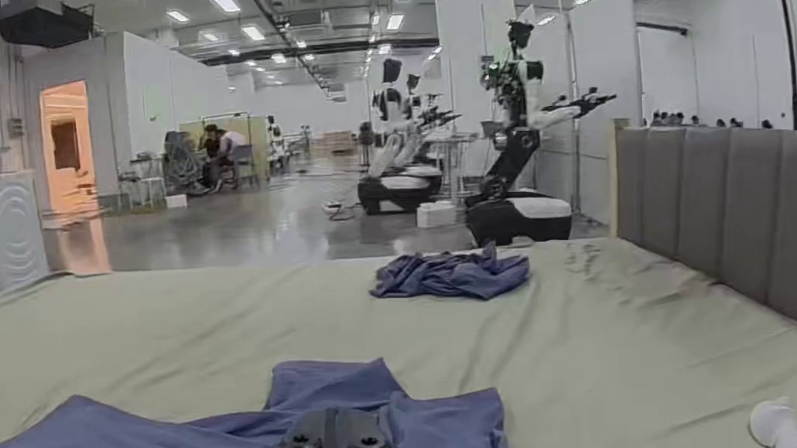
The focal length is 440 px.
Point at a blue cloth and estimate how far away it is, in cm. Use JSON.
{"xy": [456, 276], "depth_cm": 91.6}
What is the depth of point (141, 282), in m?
1.163
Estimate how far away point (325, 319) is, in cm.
83.7
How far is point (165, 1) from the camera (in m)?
7.349
